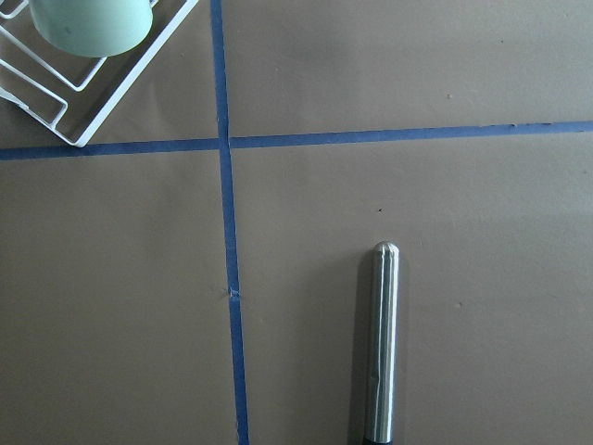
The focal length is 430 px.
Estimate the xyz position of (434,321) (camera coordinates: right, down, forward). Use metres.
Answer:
(0.125, 0.088, 0.394)

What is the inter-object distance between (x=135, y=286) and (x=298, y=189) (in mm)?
165

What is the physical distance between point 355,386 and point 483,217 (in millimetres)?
193

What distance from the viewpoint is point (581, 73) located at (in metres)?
0.400

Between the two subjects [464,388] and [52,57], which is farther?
[464,388]

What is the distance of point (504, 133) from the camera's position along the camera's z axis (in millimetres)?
396

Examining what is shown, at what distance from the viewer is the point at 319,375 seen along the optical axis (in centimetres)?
38.7

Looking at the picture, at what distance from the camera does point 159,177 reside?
37.4 cm

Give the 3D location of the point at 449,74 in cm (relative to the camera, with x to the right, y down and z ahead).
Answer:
(13.9, -13.7, 39.1)

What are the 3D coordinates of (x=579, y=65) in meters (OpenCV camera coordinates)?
(0.264, -0.149, 0.400)

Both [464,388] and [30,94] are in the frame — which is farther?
[464,388]

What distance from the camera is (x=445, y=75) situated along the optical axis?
39.1 centimetres

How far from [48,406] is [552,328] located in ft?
1.504

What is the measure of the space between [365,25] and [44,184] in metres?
0.311

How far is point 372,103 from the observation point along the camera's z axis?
38.6cm

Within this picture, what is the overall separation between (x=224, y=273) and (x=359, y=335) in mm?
133

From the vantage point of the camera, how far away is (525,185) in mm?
398

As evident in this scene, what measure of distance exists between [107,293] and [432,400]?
30.6cm

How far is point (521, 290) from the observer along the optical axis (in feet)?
1.311

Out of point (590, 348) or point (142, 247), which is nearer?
point (142, 247)

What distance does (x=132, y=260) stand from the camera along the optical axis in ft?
1.225
